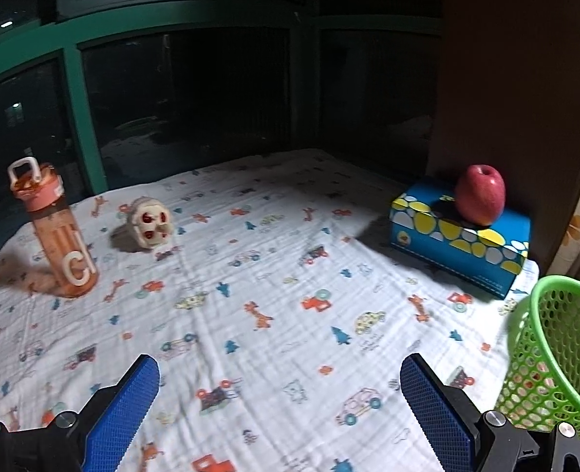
the spot at pixel column 79, row 198 distance from lens: 54.5cm
the spot at pixel column 94, row 383 observed depth: 26.5cm
the spot at pixel column 252, row 225 ↔ the spot at pixel column 252, row 72 distance: 45.8cm
farther object (the spot at pixel column 252, row 225 | the spot at pixel column 373, row 364): the spot at pixel column 252, row 225
larger camera distance the spot at pixel column 252, row 72 or the spot at pixel column 209, row 222: the spot at pixel column 252, row 72
camera depth of the spot at pixel column 490, row 412: 6.2cm
true distance the spot at pixel column 373, row 364 to the spot at pixel column 79, row 198: 65.3cm
